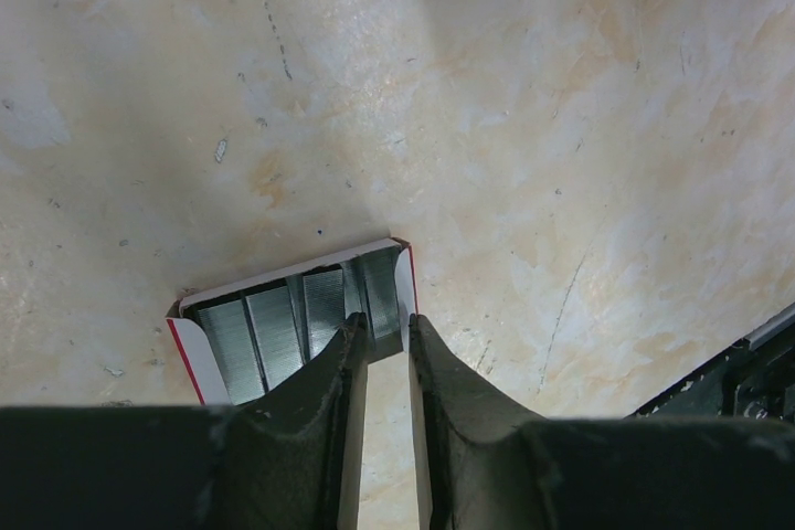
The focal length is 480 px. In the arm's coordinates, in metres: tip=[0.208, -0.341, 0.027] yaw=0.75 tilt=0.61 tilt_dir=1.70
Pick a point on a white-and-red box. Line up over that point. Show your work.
White-and-red box: at (189, 336)
Where the gripper would land: (378, 315)
Error right in the picture ~ -0.057 m
Error up in the picture ~ 0.006 m, after correcting for the viewing angle (in raw pixels, the point is below the landing spot)
Picture right, in the arm's axes = (cos(yaw), sin(yaw)) = (cos(0.75), sin(0.75)) = (0.732, 0.682)
Picture up, in the arm's axes = (-sin(yaw), cos(yaw)) = (-0.682, 0.732)
Move = error right * picture right + error up * picture up = -0.057 * (0.732, 0.682) + 0.006 * (-0.682, 0.732) = (-0.046, -0.034) m
Goal = tip + move = (0.208, -0.341) + (-0.046, -0.034) = (0.162, -0.375) m
Length of the move = sqrt((-0.046)**2 + (-0.034)**2) = 0.057 m
Lined up to begin with (within 0.02 m)? 0.057 >= 0.02, so no
